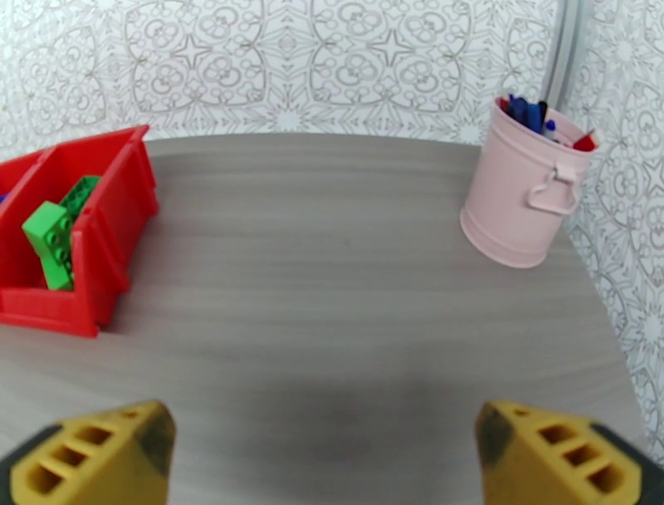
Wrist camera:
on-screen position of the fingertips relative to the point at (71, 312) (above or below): below
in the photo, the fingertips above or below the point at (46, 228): below
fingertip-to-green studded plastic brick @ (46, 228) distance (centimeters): 23.1
